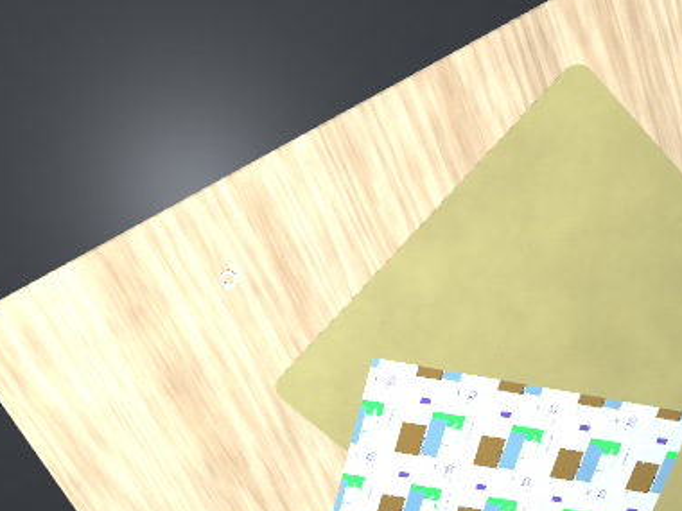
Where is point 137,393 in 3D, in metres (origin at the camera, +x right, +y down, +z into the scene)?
(-0.179, 0.121, 0.368)

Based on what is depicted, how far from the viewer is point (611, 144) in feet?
1.416

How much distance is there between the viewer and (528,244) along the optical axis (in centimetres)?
42.7

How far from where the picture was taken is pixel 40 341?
34.7 centimetres

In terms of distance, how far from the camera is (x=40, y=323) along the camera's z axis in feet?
1.135

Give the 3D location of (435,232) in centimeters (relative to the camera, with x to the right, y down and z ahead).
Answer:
(6.8, -1.3, 40.9)

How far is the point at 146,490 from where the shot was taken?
37.7 centimetres

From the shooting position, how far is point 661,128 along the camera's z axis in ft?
1.442

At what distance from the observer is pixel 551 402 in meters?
0.447

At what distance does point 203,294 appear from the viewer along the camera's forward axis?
0.374 meters

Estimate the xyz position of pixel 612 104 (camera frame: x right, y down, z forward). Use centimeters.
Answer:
(19.4, -10.6, 42.8)

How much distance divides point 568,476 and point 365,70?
0.796 m

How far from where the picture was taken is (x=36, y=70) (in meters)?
0.868
